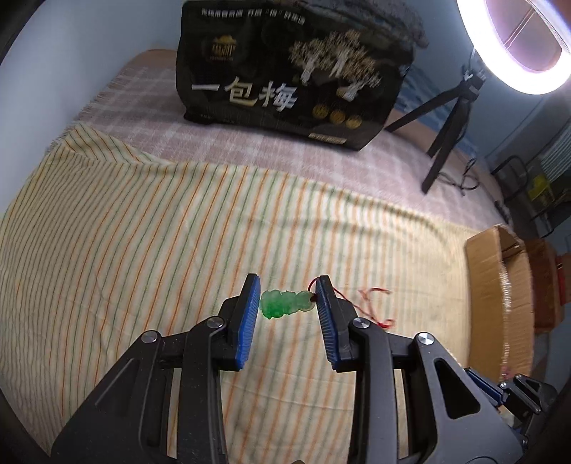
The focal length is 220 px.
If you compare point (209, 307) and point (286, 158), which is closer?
point (209, 307)

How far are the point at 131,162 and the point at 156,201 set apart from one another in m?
0.06

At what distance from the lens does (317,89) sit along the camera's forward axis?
0.639ft

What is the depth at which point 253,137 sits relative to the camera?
23.0cm

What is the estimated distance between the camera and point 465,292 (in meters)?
0.21

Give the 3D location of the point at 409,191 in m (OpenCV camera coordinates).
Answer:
(0.167, -0.046, 0.262)

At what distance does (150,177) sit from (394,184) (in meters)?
0.28

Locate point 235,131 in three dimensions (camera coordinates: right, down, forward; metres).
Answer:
(-0.057, -0.105, 0.228)

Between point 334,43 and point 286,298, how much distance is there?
0.22 metres

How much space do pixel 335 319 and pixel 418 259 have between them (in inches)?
7.15

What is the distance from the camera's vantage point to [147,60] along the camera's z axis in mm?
260

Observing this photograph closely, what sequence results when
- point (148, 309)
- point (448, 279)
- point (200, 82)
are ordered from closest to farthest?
point (148, 309)
point (200, 82)
point (448, 279)

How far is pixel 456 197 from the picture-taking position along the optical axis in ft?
0.98

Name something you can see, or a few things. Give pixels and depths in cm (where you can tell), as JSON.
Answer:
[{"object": "ring light", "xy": [518, 46]}, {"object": "black bag", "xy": [293, 79], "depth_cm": 18.5}, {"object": "striped cloth", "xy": [143, 250], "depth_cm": 14.6}, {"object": "green pendant", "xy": [286, 303], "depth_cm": 11.5}]

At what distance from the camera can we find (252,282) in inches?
4.27

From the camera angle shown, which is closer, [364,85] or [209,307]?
[209,307]

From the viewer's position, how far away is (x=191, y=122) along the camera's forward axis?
0.22 m

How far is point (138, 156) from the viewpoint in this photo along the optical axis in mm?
179
